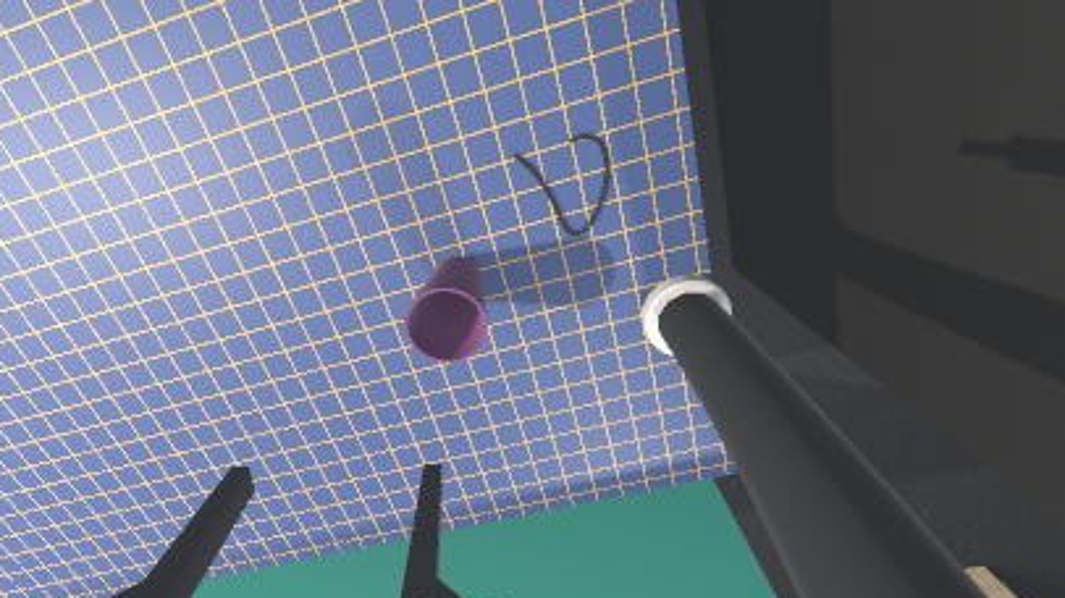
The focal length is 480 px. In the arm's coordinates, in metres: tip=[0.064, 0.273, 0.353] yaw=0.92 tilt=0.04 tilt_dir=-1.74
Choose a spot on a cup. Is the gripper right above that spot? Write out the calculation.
Cup: at (447, 313)
Going straight down, the gripper lands at: (455, 207)
Error right in the picture ≈ -0.008 m
Error up in the picture ≈ -0.100 m
Picture right, in the arm's axes = (cos(yaw), sin(yaw)) = (cos(0.92), sin(0.92)) = (0.606, 0.796)
Picture up, in the arm's axes = (-sin(yaw), cos(yaw)) = (-0.796, 0.606)
Move = error right · picture right + error up · picture up = -0.008 · (0.606, 0.796) + (-0.100) · (-0.796, 0.606) = (0.075, -0.067) m
New position = tip + move = (0.064, 0.273) + (0.075, -0.067) = (0.139, 0.206) m
Distance to move = √(0.075² + (-0.067)²) = 0.101 m
Lined up (within 0.02 m)? 0.101 ≥ 0.02, so no
